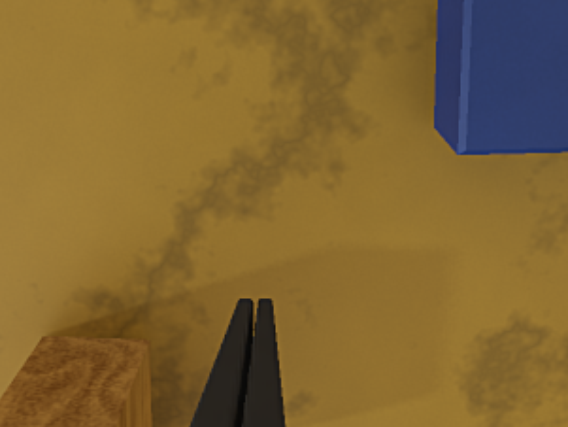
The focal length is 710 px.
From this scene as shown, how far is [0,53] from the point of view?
157mm

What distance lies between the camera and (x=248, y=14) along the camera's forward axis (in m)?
0.153

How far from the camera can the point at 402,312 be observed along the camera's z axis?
0.176 meters

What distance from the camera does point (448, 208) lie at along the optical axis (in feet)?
0.549

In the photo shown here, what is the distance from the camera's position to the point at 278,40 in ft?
0.509

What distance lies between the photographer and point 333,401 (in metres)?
0.185

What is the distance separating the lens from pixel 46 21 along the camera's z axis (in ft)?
0.507

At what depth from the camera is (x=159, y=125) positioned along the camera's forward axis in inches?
6.37
